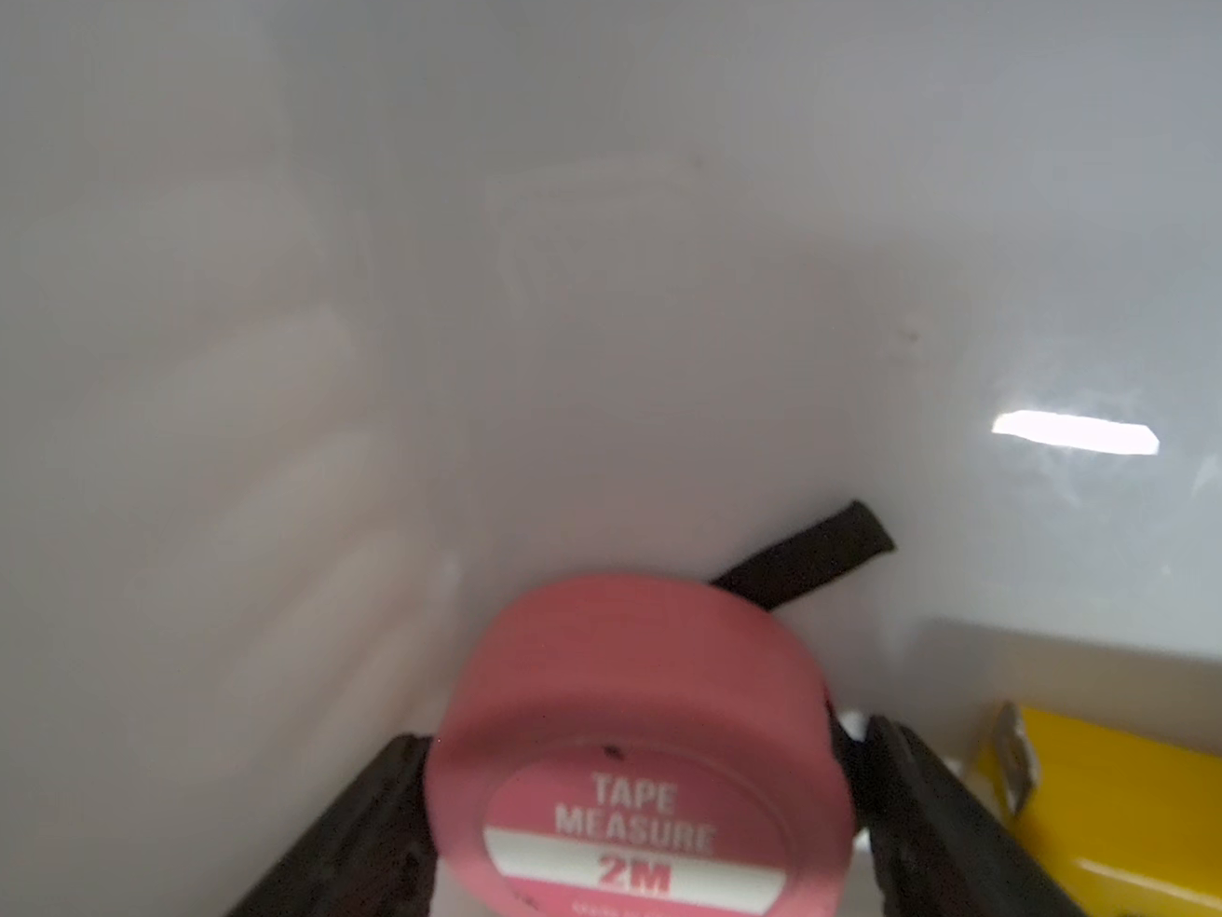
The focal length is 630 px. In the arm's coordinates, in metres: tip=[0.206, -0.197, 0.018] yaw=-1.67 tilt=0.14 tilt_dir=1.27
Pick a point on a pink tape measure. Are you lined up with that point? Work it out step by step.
Pink tape measure: pixel (637, 791)
Going straight down, the gripper lands at: (655, 761)
Offset right in the picture ≈ 0.001 m
Offset up in the picture ≈ 0.015 m, ignoring height (the point only appears below the landing spot because of the viewpoint)
Picture right, in the arm's axes = (cos(yaw), sin(yaw)) = (cos(-1.67), sin(-1.67)) = (-0.099, -0.995)
Picture up, in the arm's axes = (-sin(yaw), cos(yaw)) = (0.995, -0.099)
Move = offset right × picture right + offset up × picture up = 0.001 × (-0.099, -0.995) + 0.015 × (0.995, -0.099) = (0.015, -0.002) m
Target = tip + move = (0.206, -0.197) + (0.015, -0.002) = (0.221, -0.199) m
Distance to move = √(0.015² + (-0.002)²) = 0.015 m
Lined up (within 0.02 m)? 0.015 < 0.02, so yes
